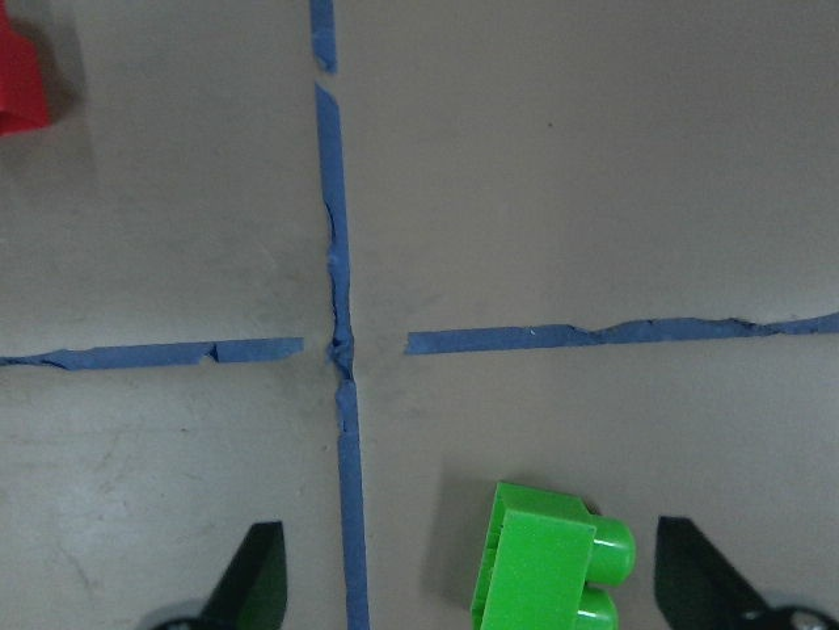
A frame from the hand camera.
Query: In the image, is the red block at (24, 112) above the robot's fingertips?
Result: Yes
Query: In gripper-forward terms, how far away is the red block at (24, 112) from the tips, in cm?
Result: 10.3 centimeters
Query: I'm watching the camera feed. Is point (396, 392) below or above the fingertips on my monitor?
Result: Above
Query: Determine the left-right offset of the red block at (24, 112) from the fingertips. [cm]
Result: Left 17.6 centimeters
